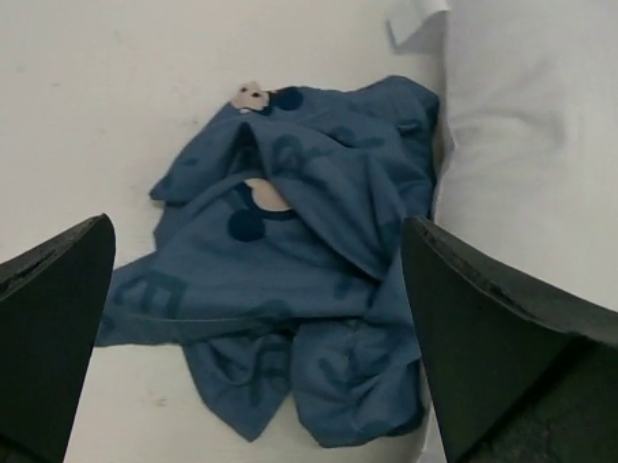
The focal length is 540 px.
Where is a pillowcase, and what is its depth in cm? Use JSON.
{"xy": [294, 253], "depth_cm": 46.0}
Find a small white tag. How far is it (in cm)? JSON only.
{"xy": [417, 8], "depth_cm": 60.7}
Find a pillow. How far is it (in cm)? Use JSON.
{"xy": [580, 145], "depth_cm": 40.4}
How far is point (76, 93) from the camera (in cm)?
56.4
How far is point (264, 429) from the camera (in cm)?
47.4
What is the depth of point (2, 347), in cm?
8.8
